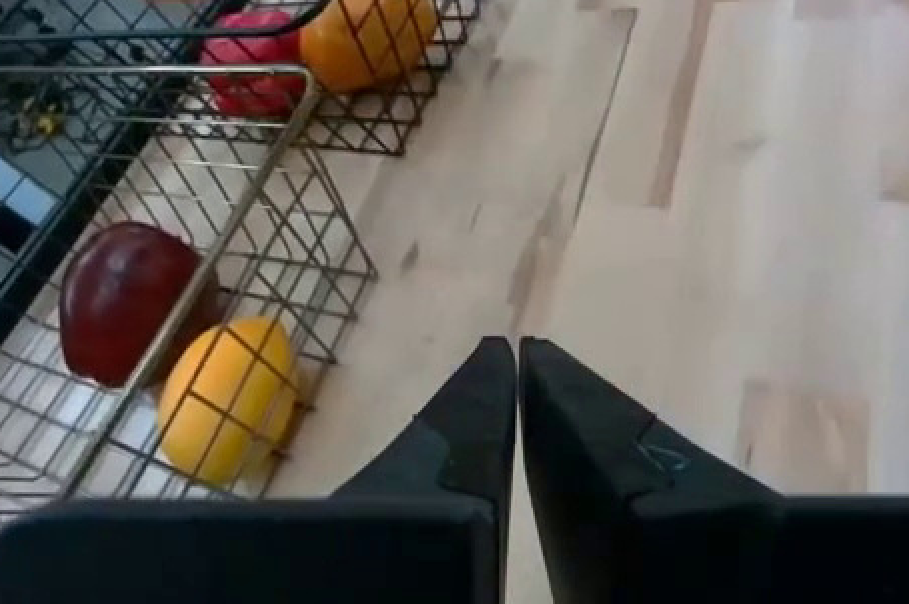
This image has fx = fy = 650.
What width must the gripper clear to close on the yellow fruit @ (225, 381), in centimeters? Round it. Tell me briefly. The real width of the yellow fruit @ (225, 381) is roughly 6 cm.
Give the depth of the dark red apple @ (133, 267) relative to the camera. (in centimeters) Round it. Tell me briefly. The dark red apple @ (133, 267) has a depth from the camera of 32 cm.
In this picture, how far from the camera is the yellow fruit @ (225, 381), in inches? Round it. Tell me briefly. In this image, the depth of the yellow fruit @ (225, 381) is roughly 11 in.
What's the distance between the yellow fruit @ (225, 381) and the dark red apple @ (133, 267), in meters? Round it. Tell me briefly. Going straight from the yellow fruit @ (225, 381) to the dark red apple @ (133, 267) covers 0.09 m.
